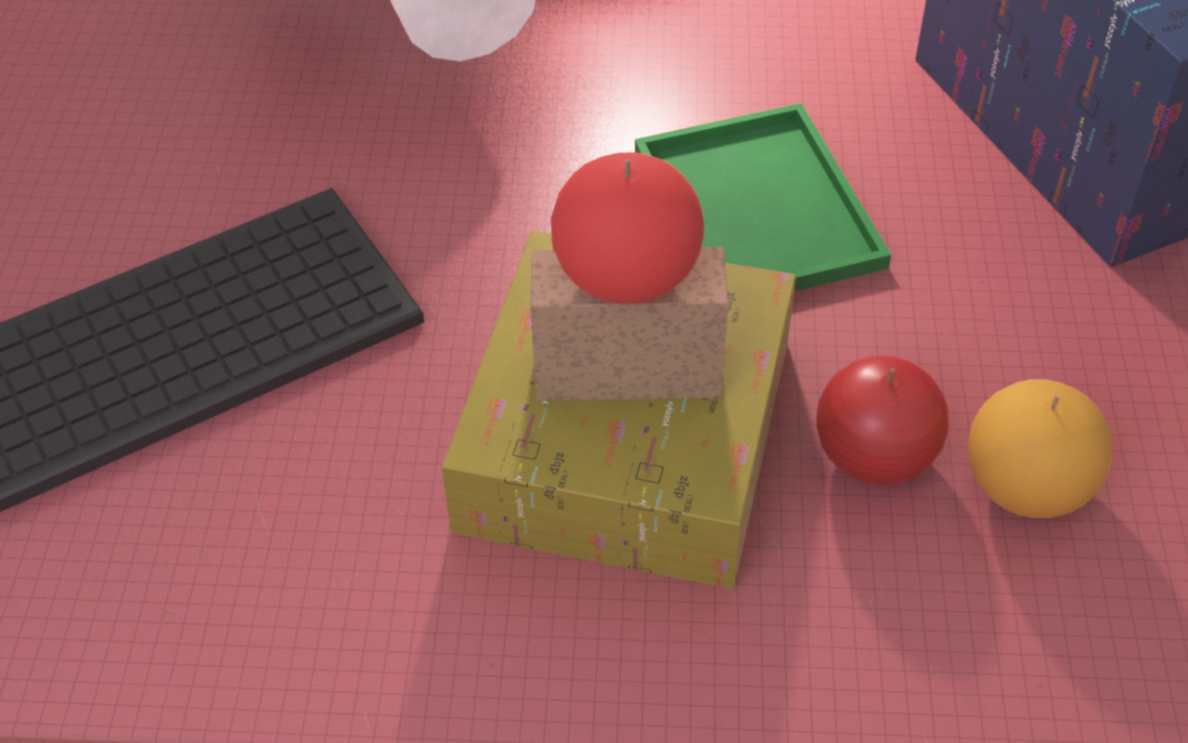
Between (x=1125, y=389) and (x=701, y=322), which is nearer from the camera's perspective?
(x=701, y=322)

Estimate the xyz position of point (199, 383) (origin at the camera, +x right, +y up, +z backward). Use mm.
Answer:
(-234, -7, -943)

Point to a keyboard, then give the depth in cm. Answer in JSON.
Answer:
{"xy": [188, 340], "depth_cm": 96.1}

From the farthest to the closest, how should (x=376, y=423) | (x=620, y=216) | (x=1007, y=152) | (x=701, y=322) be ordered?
(x=1007, y=152) → (x=376, y=423) → (x=701, y=322) → (x=620, y=216)

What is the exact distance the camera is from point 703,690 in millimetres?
825

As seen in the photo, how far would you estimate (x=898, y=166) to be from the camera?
107.6 cm

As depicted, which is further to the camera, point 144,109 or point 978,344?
point 144,109

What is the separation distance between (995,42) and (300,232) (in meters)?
0.470

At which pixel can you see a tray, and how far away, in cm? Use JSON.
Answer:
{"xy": [774, 196], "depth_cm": 105.4}

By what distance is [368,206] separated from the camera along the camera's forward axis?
41.62 inches

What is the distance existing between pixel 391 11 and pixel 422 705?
1.896 ft

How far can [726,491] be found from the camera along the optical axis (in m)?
0.829

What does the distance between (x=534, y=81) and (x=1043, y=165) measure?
35.8 centimetres

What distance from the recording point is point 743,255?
1.020m

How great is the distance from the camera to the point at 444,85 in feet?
3.723

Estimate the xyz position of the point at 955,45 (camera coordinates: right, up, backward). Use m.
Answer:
(0.248, 0.223, -1.090)

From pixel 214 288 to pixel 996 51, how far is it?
20.81 inches

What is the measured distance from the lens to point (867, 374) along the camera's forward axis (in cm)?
87.4

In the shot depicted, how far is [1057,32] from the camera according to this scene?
98.0 centimetres
